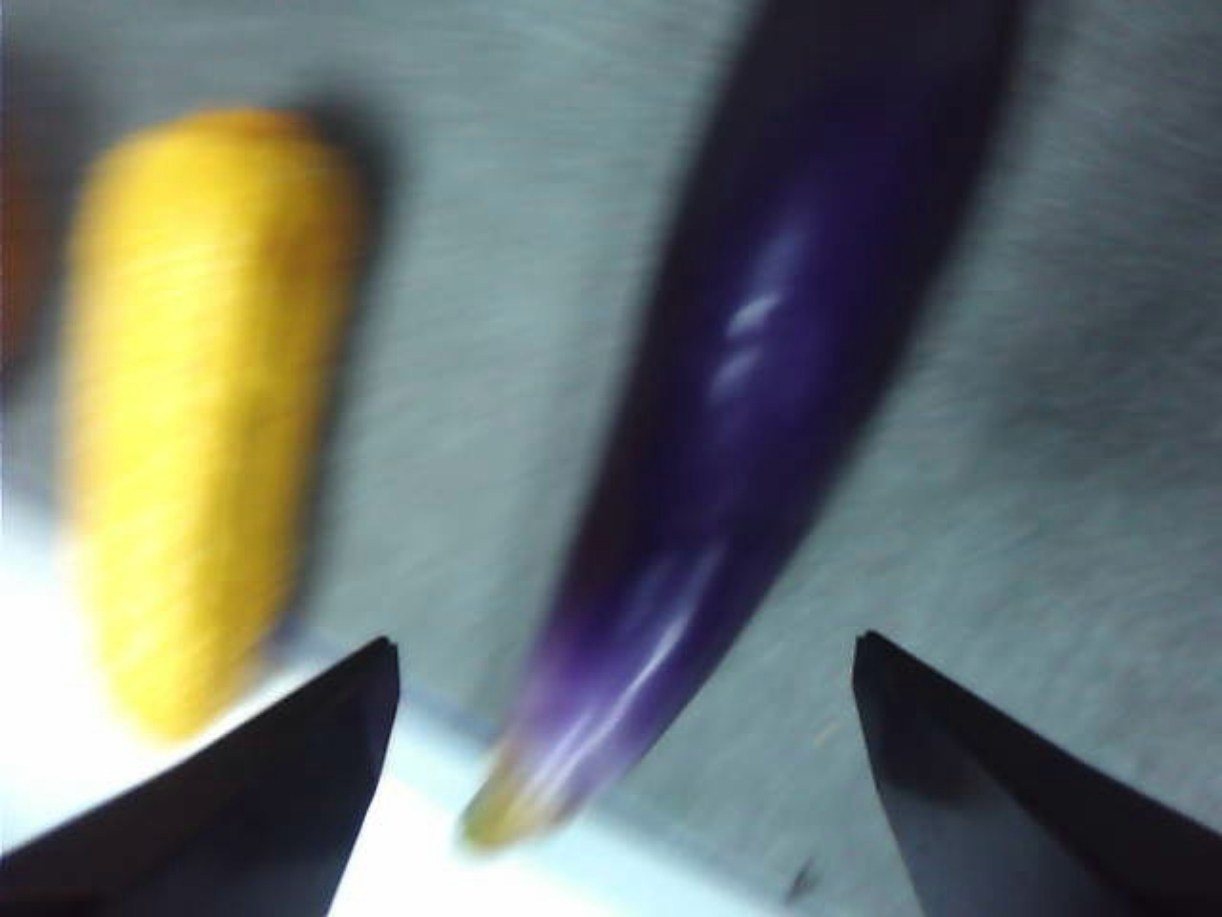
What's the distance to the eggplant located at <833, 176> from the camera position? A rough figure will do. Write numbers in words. Fifteen centimetres
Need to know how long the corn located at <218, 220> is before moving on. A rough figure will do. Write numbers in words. Fourteen centimetres
